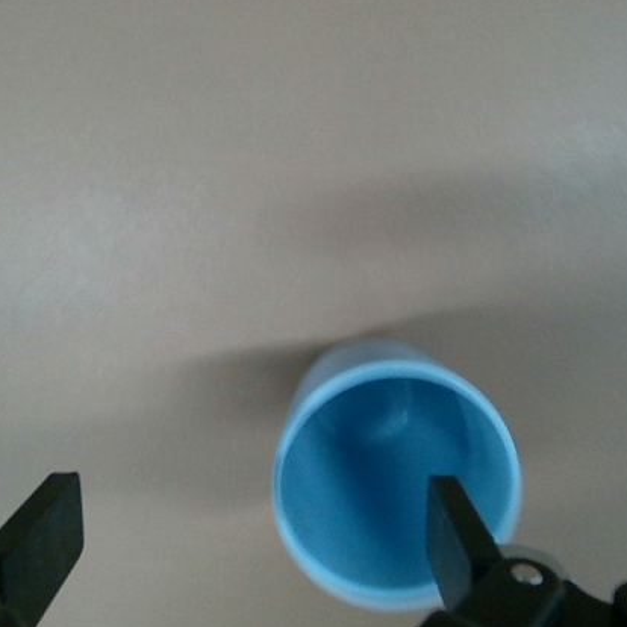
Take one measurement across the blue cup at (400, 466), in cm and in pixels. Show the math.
Physical span ≈ 8.0 cm
Endpoints: (321, 585), (460, 377)
Span in pixels = sqrt((460 - 321)^2 + (585 - 377)^2) = 250 px
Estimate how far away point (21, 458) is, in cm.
27.7
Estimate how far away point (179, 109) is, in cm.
26.5
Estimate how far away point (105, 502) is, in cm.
27.9
